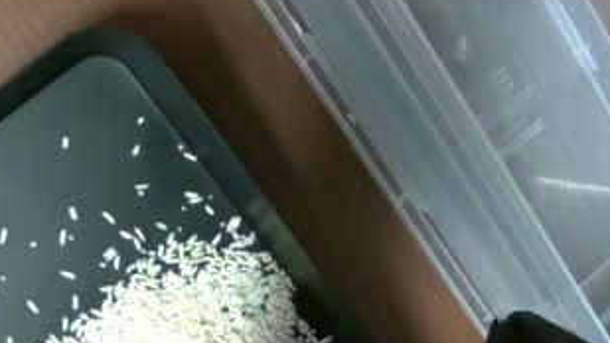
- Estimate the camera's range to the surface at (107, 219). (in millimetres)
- 280 millimetres, roughly.
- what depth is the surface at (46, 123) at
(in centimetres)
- About 26.5 centimetres from the camera.
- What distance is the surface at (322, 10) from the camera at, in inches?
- The depth is 11.2 inches.
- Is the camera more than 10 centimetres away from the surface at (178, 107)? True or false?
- true
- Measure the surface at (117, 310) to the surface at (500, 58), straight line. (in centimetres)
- 22.5 centimetres or so.
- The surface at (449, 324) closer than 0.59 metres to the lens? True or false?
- true
